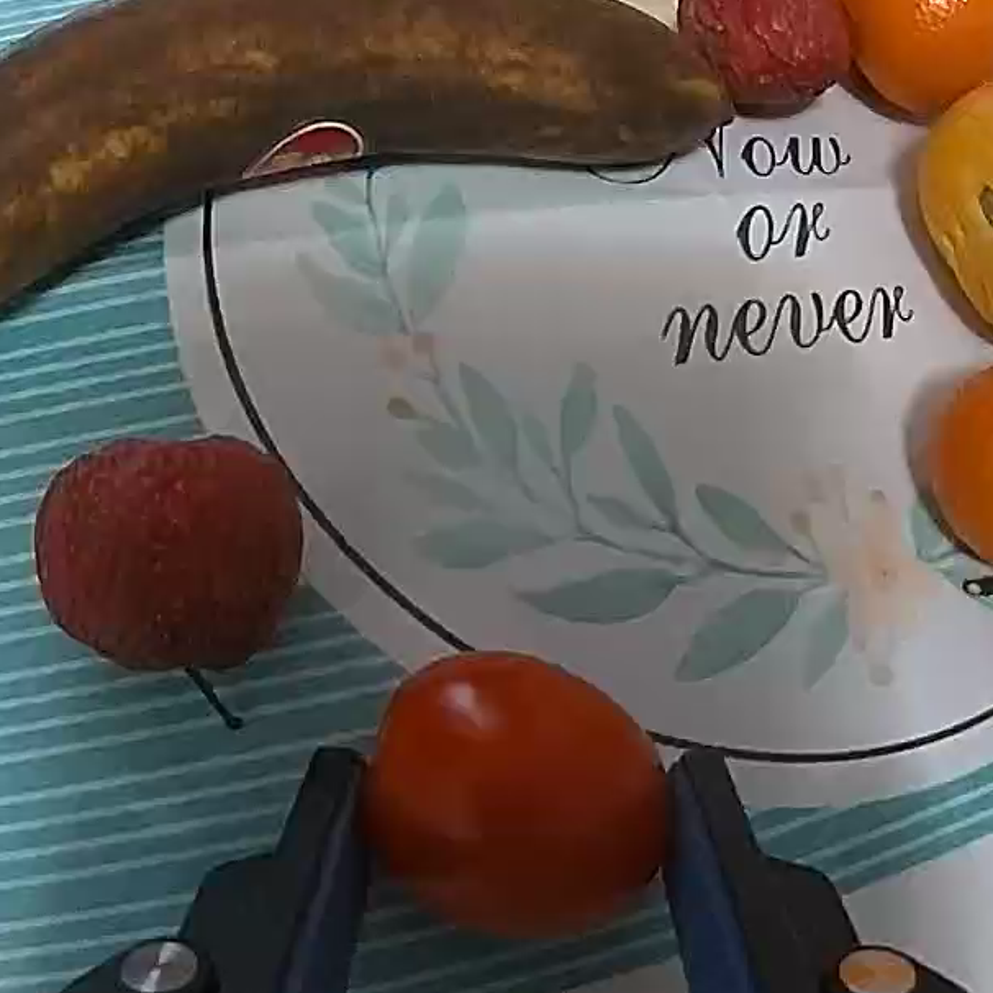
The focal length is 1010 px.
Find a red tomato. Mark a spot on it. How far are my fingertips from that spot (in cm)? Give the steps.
Where the fingertips would meet: at (500, 791), depth ≈ 13.1 cm
Red tomato: at (512, 790), depth ≈ 10.6 cm
Forward = object depth - fingertip depth = 10.6 - 13.1 = -2.5 cm
Right of the fingertips ≈ 0.1 cm
Down from the fingertips ≈ -0.7 cm
Total distance = √(forward² + right² + down²) = √((-2.5)² + 0.1² + (-0.7)²) = 2.6 cm
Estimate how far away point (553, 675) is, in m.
0.115
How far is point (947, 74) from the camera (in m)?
0.171
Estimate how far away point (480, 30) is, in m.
0.142
